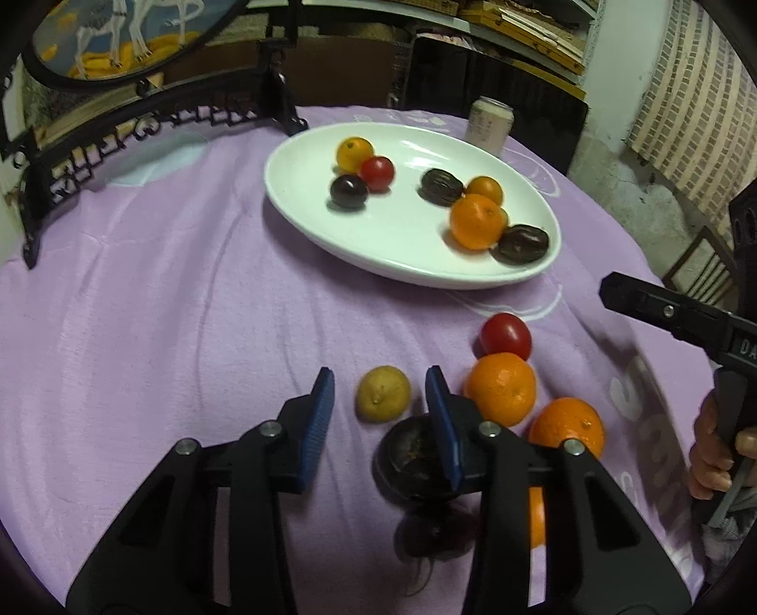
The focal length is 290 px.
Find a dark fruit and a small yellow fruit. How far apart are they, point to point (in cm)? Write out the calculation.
Dark fruit: at (409, 454), depth ≈ 9.8 cm
Small yellow fruit: at (383, 394), depth ≈ 11.7 cm
Offset in the image plane ≈ 2.1 cm
Depth offset = 11.7 - 9.8 = 1.9 cm
Distance = sqrt(offset in the image plane^2 + depth offset^2) = sqrt(2.1^2 + 1.9^2) = 2.8 cm
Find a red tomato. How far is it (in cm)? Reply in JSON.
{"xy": [505, 335], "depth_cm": 14.5}
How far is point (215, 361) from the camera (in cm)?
13.0
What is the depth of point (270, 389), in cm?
12.8
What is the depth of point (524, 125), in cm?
97.0
